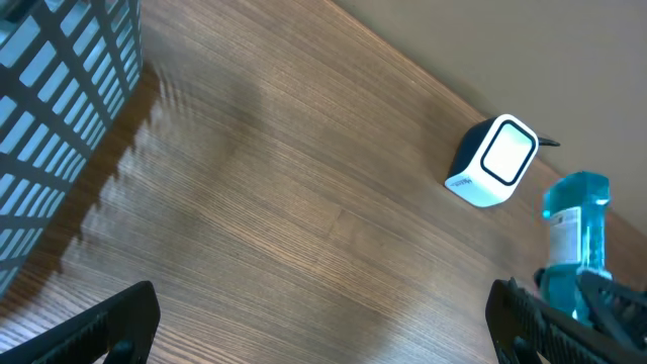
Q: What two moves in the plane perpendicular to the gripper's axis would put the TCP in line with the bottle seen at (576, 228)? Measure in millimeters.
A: Move the gripper 242mm to the right and 103mm down.
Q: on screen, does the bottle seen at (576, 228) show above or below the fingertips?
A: The bottle seen at (576, 228) appears above the fingertips in the photo.
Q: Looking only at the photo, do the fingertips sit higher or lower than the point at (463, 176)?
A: The fingertips are lower in the photo.
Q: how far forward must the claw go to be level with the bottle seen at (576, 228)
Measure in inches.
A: The bottle seen at (576, 228) is 7.5in ahead.
